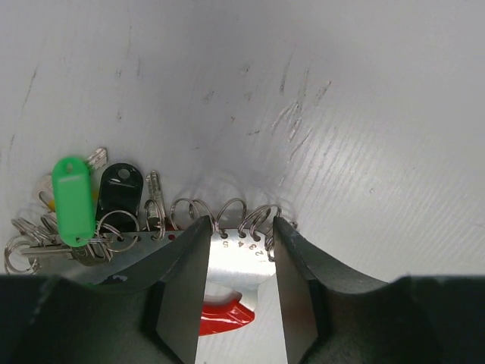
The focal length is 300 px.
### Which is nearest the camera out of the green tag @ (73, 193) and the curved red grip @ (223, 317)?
the green tag

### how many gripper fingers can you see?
There are two gripper fingers in view.

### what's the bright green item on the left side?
It's a green key tag.

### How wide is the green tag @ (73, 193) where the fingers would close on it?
Best guess: 20 millimeters.

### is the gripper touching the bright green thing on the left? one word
No

